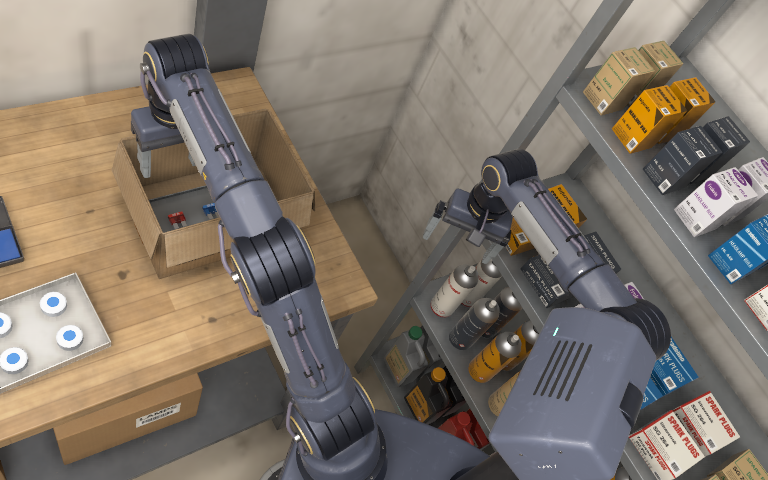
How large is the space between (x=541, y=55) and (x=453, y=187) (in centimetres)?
56.1

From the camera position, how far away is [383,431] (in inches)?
51.94

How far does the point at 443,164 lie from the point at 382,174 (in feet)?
1.238

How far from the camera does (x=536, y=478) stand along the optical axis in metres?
0.676

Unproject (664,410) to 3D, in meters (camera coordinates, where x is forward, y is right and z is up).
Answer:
(1.409, 0.557, -0.339)

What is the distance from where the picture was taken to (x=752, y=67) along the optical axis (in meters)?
1.272

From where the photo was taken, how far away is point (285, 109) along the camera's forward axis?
1987 mm

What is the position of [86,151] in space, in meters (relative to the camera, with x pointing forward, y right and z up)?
(1.415, -0.593, 0.176)

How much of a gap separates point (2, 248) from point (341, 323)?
663 millimetres

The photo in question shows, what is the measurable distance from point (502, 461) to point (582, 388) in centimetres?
22.5

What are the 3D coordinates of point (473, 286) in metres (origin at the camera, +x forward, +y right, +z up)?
(1.714, 0.216, -0.112)

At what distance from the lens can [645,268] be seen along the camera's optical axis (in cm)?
160.9

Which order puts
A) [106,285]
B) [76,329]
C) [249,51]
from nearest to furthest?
[76,329] < [106,285] < [249,51]

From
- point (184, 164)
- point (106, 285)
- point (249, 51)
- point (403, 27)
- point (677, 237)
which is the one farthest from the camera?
point (403, 27)

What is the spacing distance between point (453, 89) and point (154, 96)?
1171 millimetres

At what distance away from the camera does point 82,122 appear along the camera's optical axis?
1.448 metres

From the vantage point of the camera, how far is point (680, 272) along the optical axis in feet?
5.022

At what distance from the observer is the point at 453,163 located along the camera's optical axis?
211.7cm

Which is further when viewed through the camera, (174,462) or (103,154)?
(174,462)

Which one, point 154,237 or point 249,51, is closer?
point 154,237

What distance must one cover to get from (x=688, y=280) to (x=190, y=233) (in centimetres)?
103.4

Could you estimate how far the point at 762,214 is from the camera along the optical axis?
1.183 metres

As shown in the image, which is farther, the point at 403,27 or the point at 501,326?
the point at 403,27
